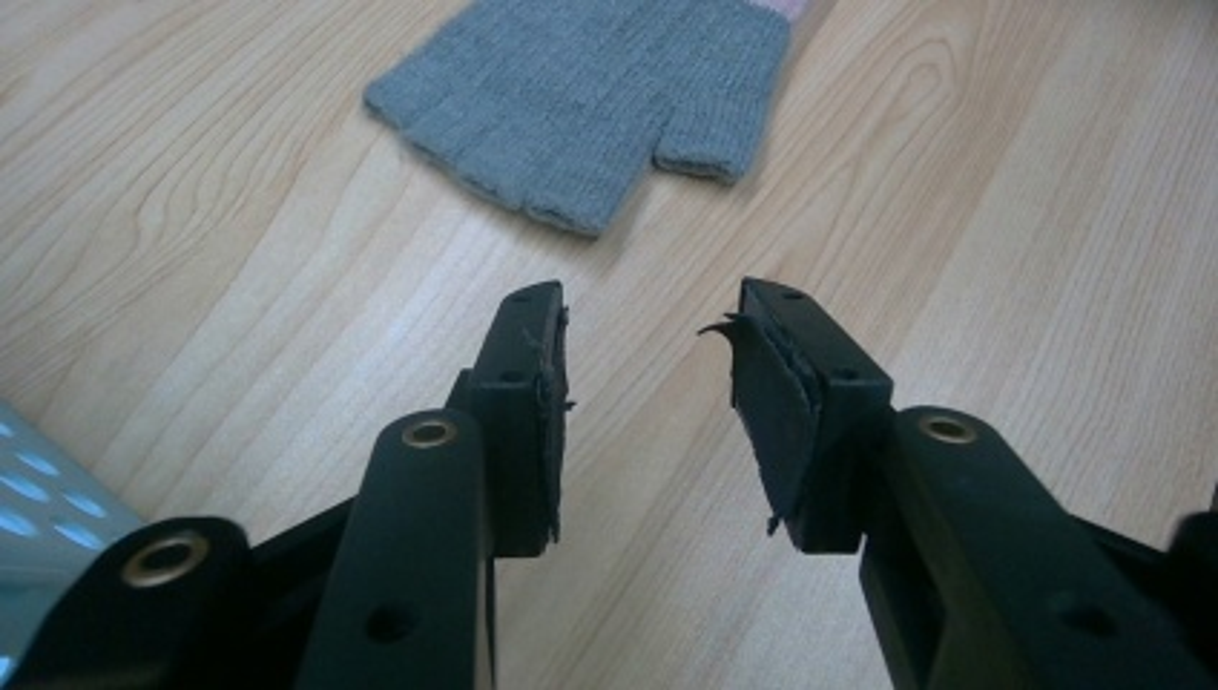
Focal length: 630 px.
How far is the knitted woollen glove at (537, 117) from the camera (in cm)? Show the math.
Actual span: about 11.8 cm
Edges: (380, 117), (765, 117)
Span in the image = 765 - 380 = 385 px
Depth = focal length * actual span / span in the image = 630 * 11.8 / 385 = 19.3 cm
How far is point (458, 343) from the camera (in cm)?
16.7
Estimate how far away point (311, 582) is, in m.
0.068
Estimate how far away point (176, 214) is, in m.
0.180
